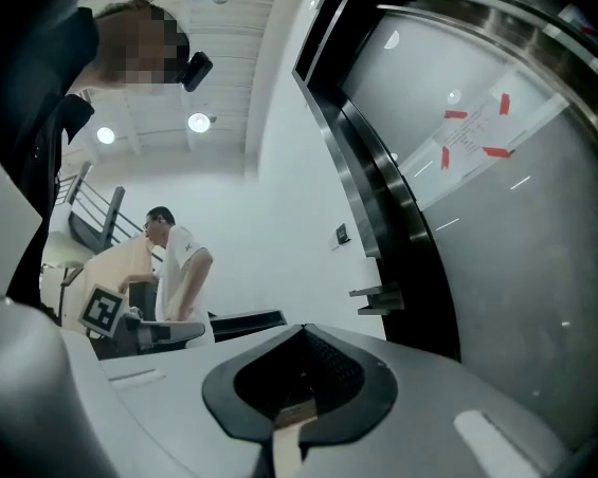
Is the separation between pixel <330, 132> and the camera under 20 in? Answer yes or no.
no
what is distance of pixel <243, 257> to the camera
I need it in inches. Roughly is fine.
about 139 in
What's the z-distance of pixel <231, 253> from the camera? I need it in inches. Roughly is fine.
about 138 in
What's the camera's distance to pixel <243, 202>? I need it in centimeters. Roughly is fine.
about 405 cm
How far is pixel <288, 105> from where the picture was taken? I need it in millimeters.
about 1663 mm
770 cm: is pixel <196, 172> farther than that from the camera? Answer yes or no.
no
